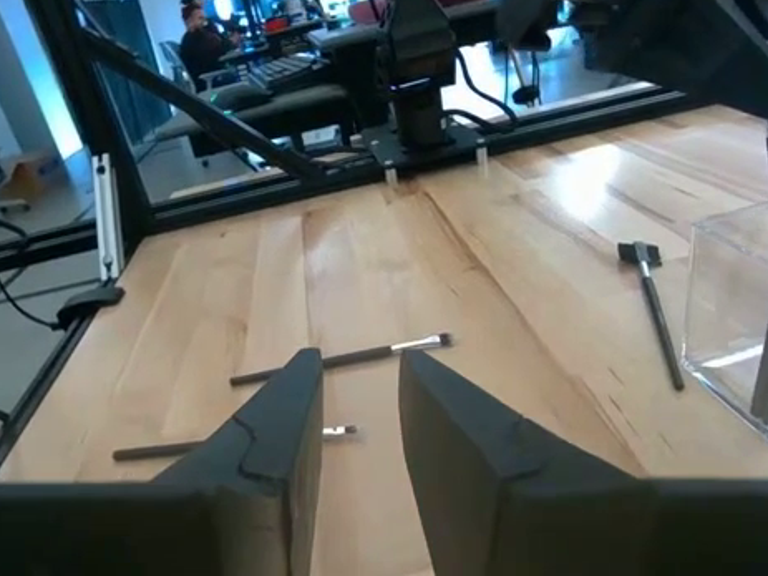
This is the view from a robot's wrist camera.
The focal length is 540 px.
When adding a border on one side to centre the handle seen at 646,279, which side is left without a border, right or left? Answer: left
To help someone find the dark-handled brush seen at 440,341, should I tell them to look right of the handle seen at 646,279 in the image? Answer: no
